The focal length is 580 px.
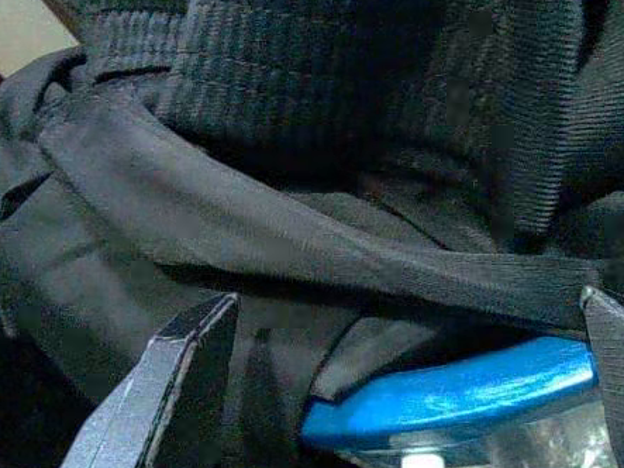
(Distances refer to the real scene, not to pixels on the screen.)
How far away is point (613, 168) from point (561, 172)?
10 millimetres

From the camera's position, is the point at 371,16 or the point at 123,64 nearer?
the point at 371,16

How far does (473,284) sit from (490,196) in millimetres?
22

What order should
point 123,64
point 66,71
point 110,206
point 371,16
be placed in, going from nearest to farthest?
point 371,16
point 110,206
point 123,64
point 66,71

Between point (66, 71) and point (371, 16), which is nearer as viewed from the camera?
point (371, 16)

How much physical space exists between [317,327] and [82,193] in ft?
0.223

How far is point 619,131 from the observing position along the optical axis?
0.100 metres

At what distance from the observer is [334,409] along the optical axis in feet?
0.409

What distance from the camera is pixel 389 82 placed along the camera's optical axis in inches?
4.76

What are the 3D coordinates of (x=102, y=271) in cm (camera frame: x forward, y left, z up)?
(15.2, 5.5, -1.0)

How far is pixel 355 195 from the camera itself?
13.6 centimetres

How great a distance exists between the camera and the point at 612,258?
0.357ft

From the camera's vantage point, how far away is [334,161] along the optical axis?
13.2 centimetres

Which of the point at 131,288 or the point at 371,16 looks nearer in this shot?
the point at 371,16

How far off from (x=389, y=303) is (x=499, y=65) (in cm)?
5.2

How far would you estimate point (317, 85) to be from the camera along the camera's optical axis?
0.120 m

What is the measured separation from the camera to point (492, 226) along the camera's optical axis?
0.404 ft

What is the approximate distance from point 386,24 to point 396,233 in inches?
1.75

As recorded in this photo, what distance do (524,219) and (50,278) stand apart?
0.125m

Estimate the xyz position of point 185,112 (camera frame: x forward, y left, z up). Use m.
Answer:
(0.129, 0.028, 0.027)

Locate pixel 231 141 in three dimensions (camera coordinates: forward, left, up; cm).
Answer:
(12.9, 1.8, 2.1)

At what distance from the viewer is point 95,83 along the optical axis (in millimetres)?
167

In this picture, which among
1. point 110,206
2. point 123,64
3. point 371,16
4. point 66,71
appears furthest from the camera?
point 66,71
